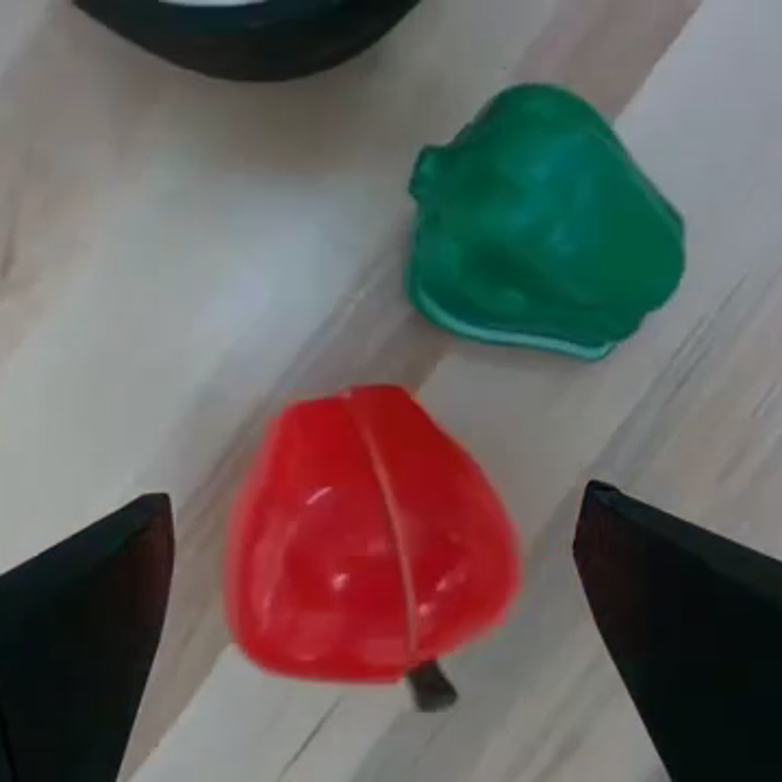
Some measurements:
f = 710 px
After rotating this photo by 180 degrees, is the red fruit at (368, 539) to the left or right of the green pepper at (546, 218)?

right

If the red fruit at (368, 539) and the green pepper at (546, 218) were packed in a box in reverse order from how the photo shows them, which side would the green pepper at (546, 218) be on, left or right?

left

